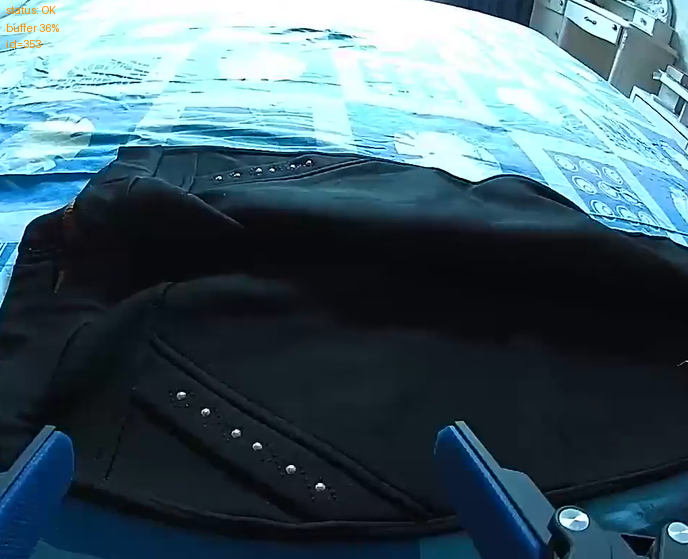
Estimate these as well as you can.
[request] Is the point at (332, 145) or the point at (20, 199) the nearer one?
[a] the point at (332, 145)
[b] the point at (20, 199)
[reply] b
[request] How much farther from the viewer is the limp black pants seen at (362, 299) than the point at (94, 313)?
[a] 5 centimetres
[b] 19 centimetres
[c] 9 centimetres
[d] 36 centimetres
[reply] a
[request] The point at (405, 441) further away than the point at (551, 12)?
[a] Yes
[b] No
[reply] b
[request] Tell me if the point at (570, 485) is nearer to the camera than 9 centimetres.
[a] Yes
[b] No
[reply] b
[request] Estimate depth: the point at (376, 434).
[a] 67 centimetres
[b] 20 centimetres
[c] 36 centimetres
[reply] b
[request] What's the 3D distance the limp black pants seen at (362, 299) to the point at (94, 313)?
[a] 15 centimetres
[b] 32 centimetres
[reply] a
